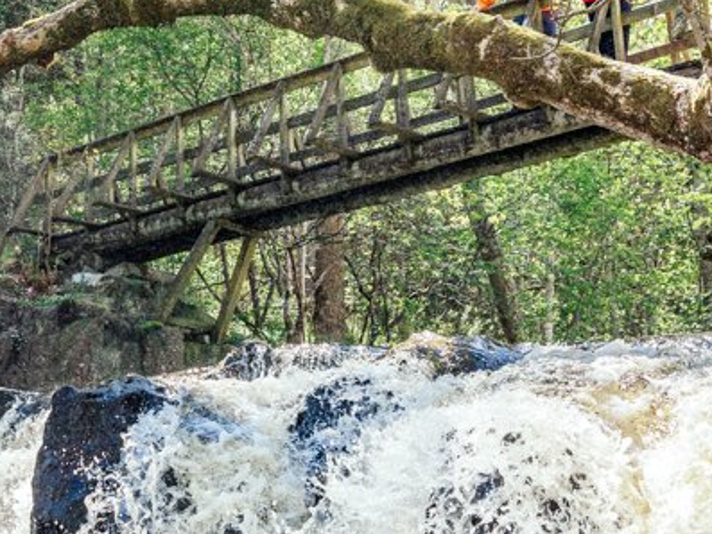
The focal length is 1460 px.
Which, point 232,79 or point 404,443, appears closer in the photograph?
point 404,443

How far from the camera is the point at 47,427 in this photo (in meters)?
7.29

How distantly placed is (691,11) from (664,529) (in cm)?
228

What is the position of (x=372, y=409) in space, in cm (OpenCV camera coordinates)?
(7, 73, 756)

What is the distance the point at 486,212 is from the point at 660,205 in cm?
218

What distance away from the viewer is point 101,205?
1431 centimetres

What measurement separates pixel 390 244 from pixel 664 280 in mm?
3228

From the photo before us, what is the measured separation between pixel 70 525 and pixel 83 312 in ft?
22.5

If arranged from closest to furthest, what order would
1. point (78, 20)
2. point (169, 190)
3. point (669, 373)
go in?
point (669, 373), point (78, 20), point (169, 190)

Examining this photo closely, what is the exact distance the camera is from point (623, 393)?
674 centimetres

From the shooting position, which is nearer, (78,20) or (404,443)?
(404,443)

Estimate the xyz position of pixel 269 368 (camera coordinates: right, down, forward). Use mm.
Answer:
(-616, 708, 10256)

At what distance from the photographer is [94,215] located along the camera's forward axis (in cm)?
1513

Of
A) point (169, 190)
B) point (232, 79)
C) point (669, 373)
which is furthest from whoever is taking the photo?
point (232, 79)

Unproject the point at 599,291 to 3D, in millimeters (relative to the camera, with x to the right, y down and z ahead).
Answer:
(2726, 275, 17401)

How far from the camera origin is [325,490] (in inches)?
268

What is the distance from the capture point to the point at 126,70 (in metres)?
16.7

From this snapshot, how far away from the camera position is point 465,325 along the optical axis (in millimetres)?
20154

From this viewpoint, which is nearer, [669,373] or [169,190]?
[669,373]

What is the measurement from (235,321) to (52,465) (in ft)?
38.5

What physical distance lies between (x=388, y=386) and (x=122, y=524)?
1726mm

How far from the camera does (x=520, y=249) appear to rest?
56.2 ft

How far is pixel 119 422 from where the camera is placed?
7172 millimetres
